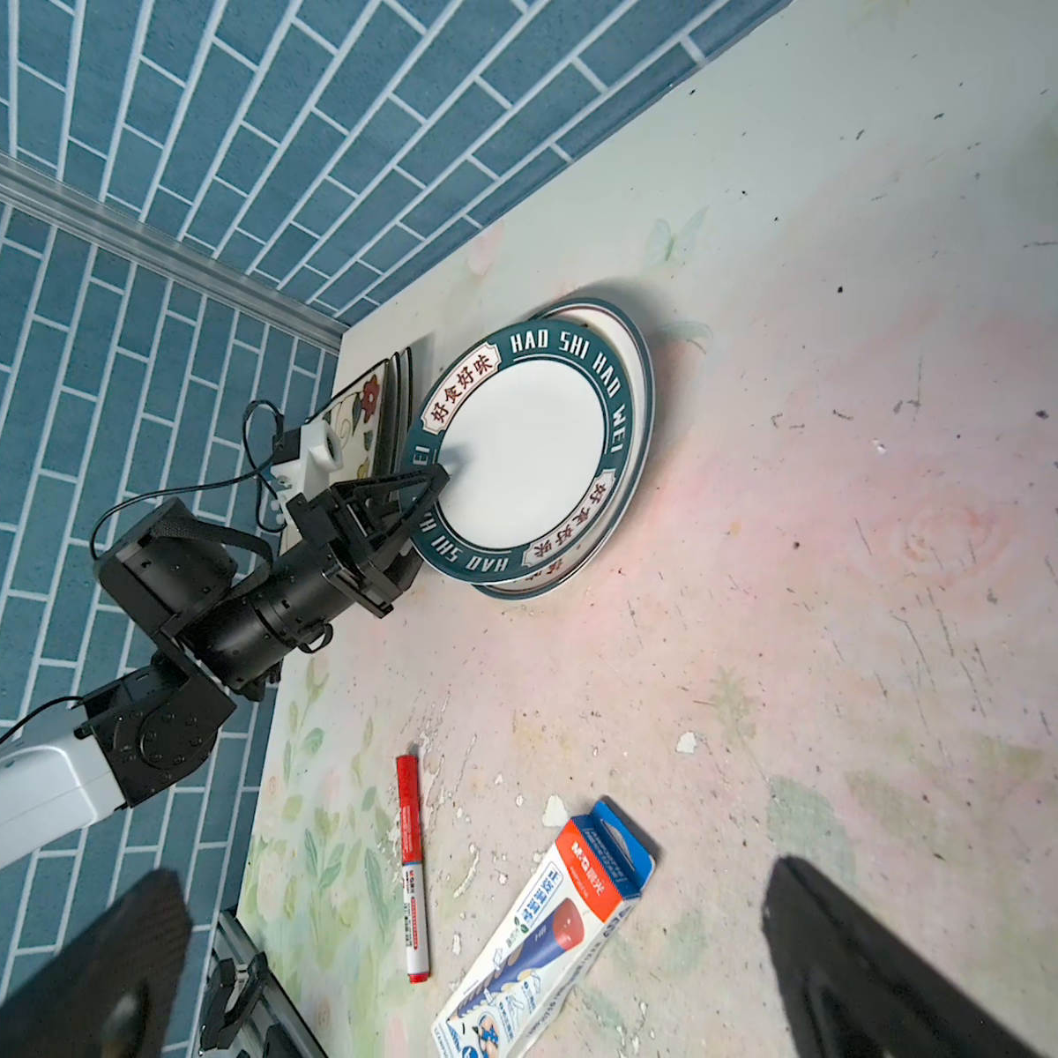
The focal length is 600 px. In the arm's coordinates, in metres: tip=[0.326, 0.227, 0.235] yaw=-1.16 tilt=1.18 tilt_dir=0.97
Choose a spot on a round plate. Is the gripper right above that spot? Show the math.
Round plate: pixel (525, 424)
Spot straight below the gripper: (936, 863)
Gap right in the image ≈ -0.173 m
Gap up in the image ≈ 0.274 m
Image right, in the arm's axes = (cos(yaw), sin(yaw)) = (cos(-1.16), sin(-1.16)) = (0.399, -0.917)
Image up, in the arm's axes = (-sin(yaw), cos(yaw)) = (0.917, 0.399)
Move = gap right × image right + gap up × image up = -0.173 × (0.399, -0.917) + 0.274 × (0.917, 0.399) = (0.182, 0.268) m
Goal = tip + move = (0.326, 0.227) + (0.182, 0.268) = (0.508, 0.495) m
Length of the move = √(0.182² + 0.268²) = 0.324 m
Lined up (within 0.02 m)? 0.324 ≥ 0.02, so no
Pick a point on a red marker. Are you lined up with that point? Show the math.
Red marker: pixel (408, 762)
Spot straight below the gripper: (936, 863)
Gap right in the image ≈ -0.340 m
Gap up in the image ≈ 0.066 m
Image right, in the arm's axes = (cos(yaw), sin(yaw)) = (cos(-1.16), sin(-1.16)) = (0.399, -0.917)
Image up, in the arm's axes = (-sin(yaw), cos(yaw)) = (0.917, 0.399)
Move = gap right × image right + gap up × image up = -0.340 × (0.399, -0.917) + 0.066 × (0.917, 0.399) = (-0.075, 0.338) m
Goal = tip + move = (0.326, 0.227) + (-0.075, 0.338) = (0.251, 0.565) m
Length of the move = √((-0.075)² + 0.338²) = 0.346 m
Lined up (within 0.02 m)? 0.346 ≥ 0.02, so no
